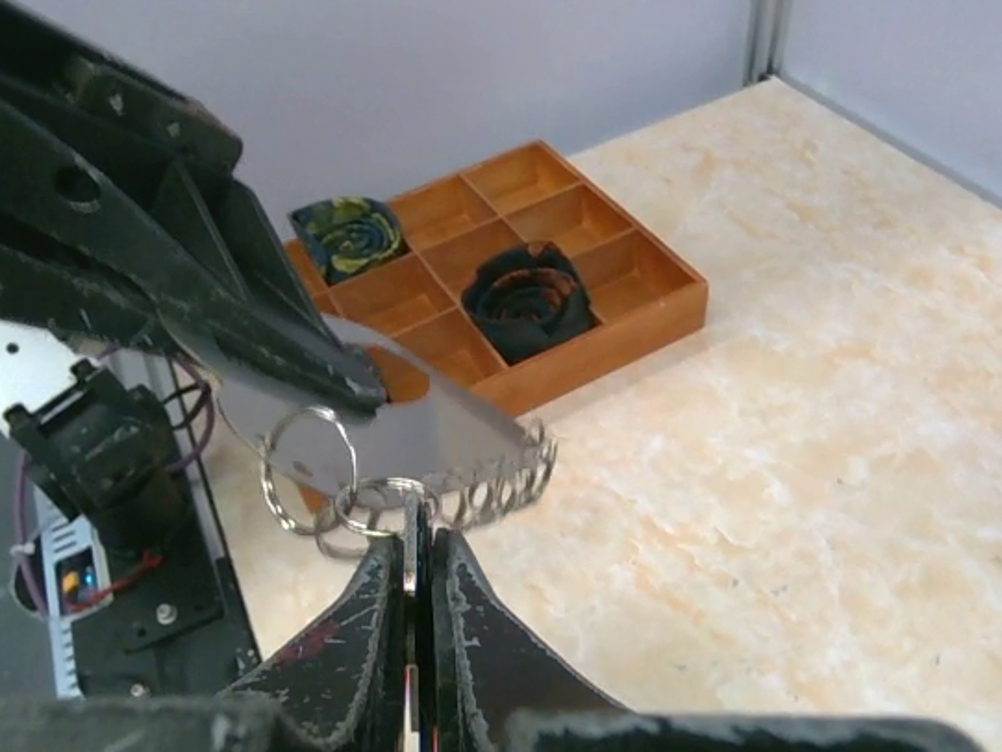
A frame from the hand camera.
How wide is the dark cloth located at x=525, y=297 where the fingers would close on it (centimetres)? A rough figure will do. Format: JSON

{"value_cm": 9}

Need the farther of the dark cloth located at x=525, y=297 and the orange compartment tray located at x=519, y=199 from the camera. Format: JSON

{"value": "orange compartment tray"}

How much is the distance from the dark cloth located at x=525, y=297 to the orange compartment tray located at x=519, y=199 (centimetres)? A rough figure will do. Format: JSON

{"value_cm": 18}

